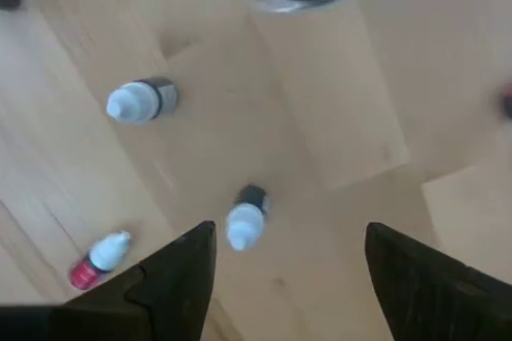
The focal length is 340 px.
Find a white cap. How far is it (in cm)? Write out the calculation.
Pixel: (109, 249)
Opposite edges: (94, 265), (127, 232)
Apparent size = √((127 - 94)² + (265 - 232)²) = 47 px
Physical size ≈ 2.6 cm
Distance from the camera = focal length · physical size / apparent size = 340 · 2.6 / 47 = 18.8 cm
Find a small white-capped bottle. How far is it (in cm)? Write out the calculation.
Pixel: (247, 218)
Opposite edges: (231, 210), (264, 227)
Apparent size = √((264 - 231)² + (227 - 210)²) = 37 px
Physical size ≈ 1.8 cm
Distance from the camera = focal length · physical size / apparent size = 340 · 1.8 / 37 = 16.5 cm
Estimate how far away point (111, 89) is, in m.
0.17
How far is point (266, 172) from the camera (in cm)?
18.1
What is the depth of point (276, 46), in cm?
15.8
